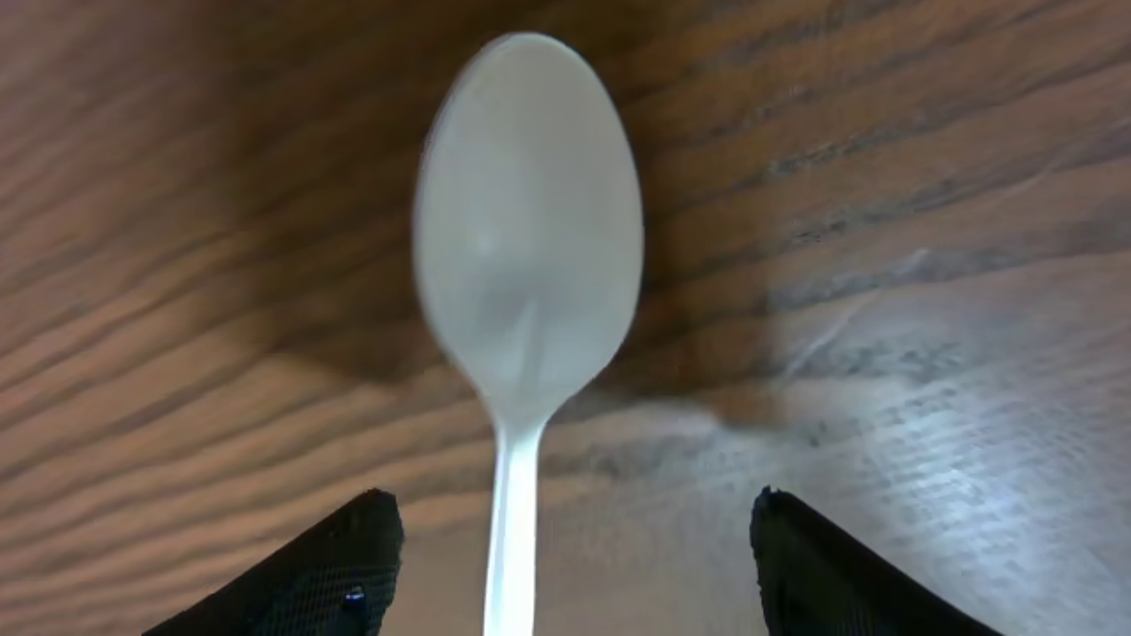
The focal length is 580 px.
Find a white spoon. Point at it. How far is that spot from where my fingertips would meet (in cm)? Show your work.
Where the fingertips would meet: at (563, 522), depth ≈ 9.5 cm
White spoon: at (527, 227), depth ≈ 9.3 cm
Ahead = object depth − fingertip depth = 9.3 − 9.5 = -0.2 cm
Right of the fingertips ≈ -0.6 cm
Down from the fingertips ≈ -4.9 cm
Straight-line distance = √(ahead² + right² + down²) = √((-0.2)² + (-0.6)² + (-4.9)²) = 4.9 cm
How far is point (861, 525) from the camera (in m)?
0.117
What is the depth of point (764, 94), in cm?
9.1
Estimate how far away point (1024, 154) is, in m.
0.089
